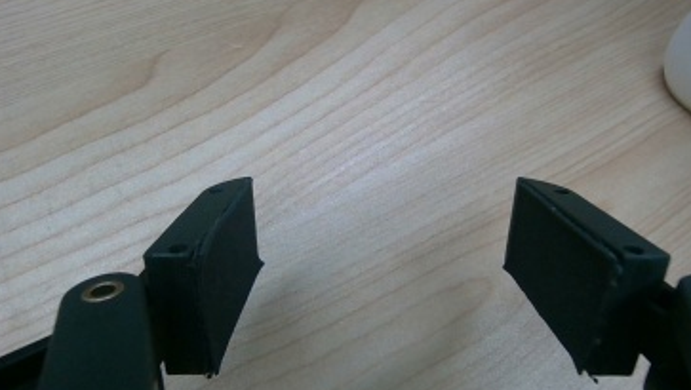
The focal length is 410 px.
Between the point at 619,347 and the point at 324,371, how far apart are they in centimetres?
6.6

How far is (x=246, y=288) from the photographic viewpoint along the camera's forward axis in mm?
94

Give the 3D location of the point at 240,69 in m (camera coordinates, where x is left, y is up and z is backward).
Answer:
(0.039, 0.047, -0.155)

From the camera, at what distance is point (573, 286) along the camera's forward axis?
7.6cm

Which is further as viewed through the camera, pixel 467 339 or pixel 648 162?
pixel 648 162

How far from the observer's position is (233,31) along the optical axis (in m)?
0.164

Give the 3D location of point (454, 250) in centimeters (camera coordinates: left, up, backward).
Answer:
(-3.2, -1.6, -12.2)

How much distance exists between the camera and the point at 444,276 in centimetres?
11.8

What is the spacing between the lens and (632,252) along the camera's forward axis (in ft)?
0.224

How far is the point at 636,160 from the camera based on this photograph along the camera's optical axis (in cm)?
14.1

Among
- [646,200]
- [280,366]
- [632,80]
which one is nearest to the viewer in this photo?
[280,366]

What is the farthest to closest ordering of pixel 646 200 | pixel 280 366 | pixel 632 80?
pixel 632 80, pixel 646 200, pixel 280 366

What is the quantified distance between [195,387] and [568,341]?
0.086 m

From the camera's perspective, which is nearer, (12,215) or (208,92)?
(12,215)

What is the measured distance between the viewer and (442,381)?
10.5 centimetres

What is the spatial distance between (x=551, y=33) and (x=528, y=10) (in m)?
0.016

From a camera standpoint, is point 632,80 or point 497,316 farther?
point 632,80

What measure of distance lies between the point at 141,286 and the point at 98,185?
0.077 meters

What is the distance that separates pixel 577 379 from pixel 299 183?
3.74 inches

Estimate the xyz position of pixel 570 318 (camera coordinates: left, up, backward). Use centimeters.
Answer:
(-4.3, -2.4, -7.7)

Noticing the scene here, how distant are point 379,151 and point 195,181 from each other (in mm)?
60

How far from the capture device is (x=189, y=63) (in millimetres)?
155

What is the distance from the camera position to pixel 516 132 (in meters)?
0.145
